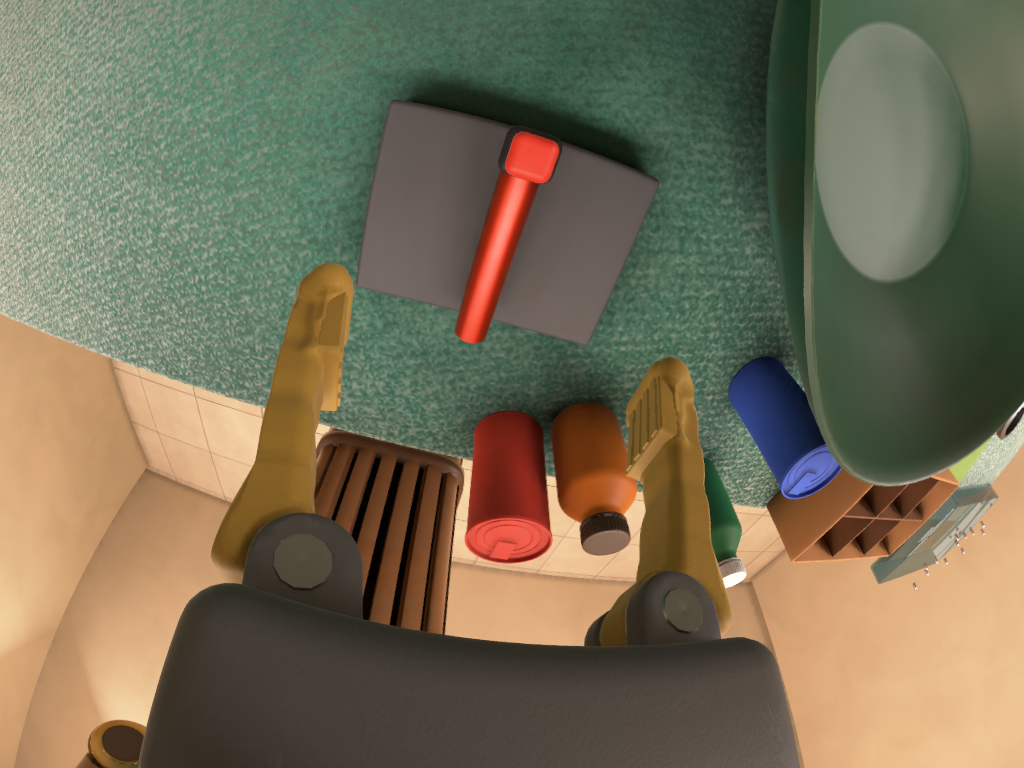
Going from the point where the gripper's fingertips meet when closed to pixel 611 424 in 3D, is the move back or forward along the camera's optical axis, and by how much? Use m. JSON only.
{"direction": "forward", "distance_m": 0.184}

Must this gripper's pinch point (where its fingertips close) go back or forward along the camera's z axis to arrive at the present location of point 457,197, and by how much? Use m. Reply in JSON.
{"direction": "forward", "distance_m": 0.079}

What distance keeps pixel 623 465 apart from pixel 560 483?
0.156 feet

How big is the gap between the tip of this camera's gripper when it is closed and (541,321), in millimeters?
131

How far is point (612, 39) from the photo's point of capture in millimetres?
179

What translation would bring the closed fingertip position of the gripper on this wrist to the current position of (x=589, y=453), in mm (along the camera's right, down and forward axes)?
(59, 63, 154)

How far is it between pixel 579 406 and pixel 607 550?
119mm

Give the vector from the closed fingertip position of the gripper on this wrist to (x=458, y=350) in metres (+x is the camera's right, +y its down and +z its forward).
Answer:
(-0.037, -0.012, 0.174)

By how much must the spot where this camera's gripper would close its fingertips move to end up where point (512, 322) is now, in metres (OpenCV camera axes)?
(0.003, -0.026, 0.127)

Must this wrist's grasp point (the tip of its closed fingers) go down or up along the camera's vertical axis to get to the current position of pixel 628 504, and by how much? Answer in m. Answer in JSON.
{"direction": "down", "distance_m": 0.100}

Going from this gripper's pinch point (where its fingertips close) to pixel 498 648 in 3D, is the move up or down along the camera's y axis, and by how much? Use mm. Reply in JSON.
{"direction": "down", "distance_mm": 44}

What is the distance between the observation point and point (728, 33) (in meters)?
0.167

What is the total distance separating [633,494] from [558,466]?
6.0 cm

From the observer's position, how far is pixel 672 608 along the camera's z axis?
0.061 m

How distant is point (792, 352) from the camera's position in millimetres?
309

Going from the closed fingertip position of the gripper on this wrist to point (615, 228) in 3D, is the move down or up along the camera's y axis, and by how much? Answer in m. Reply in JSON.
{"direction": "up", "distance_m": 0.078}

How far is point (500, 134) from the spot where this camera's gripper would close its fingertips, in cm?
13.4

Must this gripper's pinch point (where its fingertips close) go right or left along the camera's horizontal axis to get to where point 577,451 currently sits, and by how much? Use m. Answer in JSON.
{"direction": "right", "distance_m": 0.051}

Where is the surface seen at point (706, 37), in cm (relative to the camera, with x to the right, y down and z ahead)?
(12.2, -21.7, 17.1)

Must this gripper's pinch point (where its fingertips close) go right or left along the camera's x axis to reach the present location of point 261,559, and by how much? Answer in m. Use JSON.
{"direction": "left", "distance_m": 0.033}
